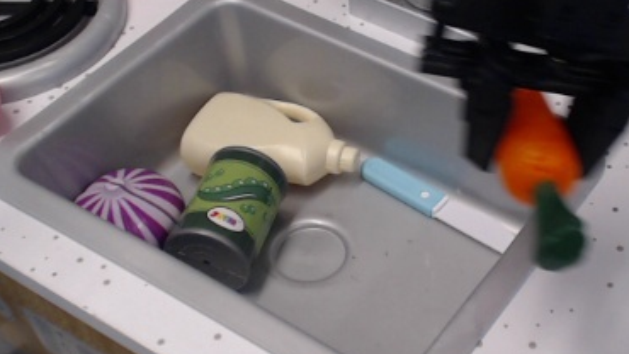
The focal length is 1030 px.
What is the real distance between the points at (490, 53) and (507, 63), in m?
0.007
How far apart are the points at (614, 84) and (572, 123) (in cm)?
3.8
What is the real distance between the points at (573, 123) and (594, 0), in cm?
7.6
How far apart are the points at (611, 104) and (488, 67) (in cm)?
4.7
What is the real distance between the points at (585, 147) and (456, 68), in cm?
5.9
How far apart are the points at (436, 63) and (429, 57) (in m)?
0.004
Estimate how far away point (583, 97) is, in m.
0.40
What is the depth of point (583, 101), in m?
0.40
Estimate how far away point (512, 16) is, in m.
0.36
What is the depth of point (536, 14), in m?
0.36
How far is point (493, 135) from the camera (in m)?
0.38
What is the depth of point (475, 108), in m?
0.37
